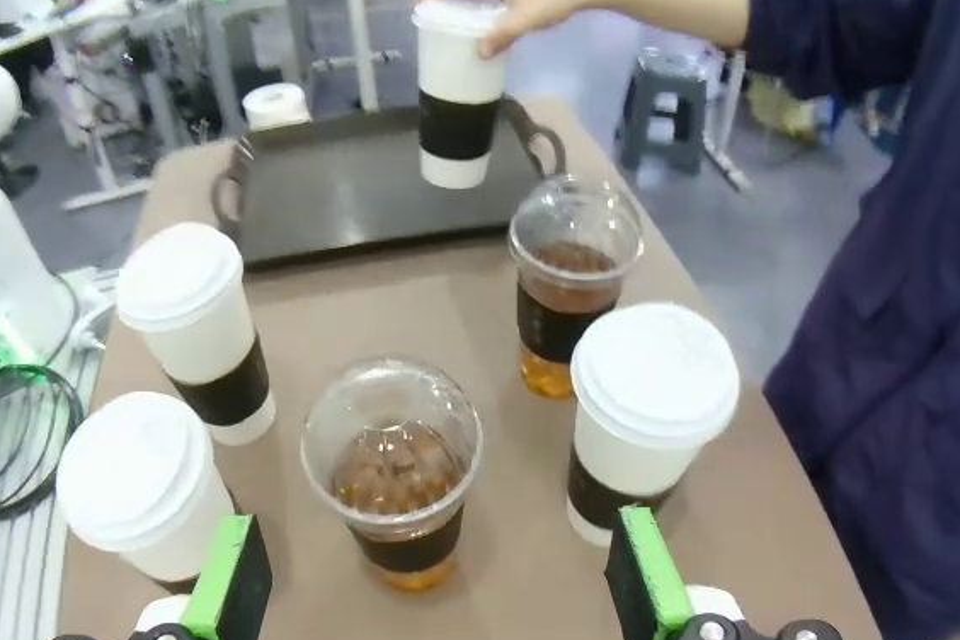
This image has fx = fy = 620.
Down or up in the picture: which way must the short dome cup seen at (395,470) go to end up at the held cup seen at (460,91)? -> Up
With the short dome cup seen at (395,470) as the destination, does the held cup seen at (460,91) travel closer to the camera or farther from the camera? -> Closer
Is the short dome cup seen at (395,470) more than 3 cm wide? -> Yes
